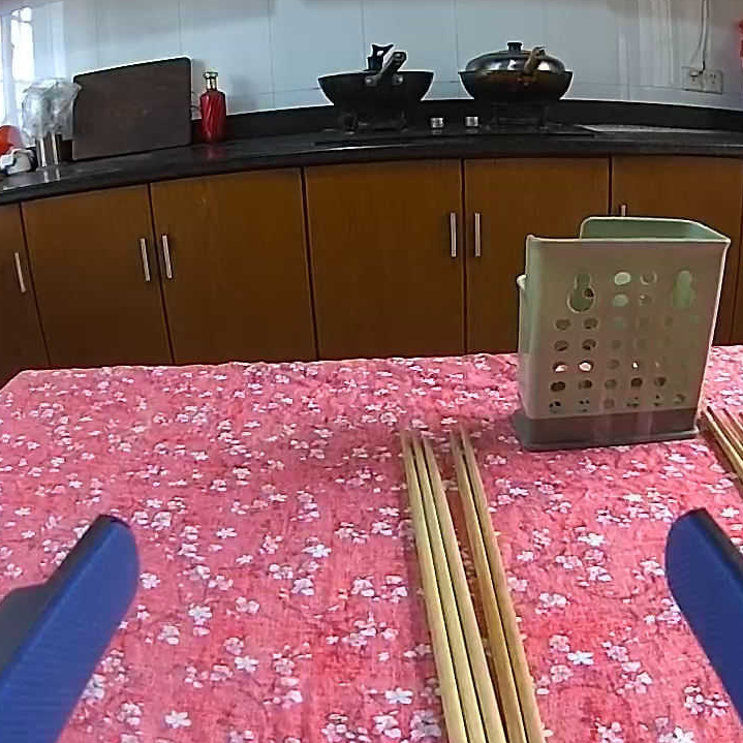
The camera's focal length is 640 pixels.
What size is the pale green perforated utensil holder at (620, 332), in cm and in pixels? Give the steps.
True size ≈ 15.4 cm
Opposite edges: (617, 444), (625, 217)
Apparent size = sqrt((625 - 617)^2 + (444 - 217)^2) = 227 px
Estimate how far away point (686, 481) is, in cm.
36.1
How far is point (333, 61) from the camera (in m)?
1.838
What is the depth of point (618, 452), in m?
0.400
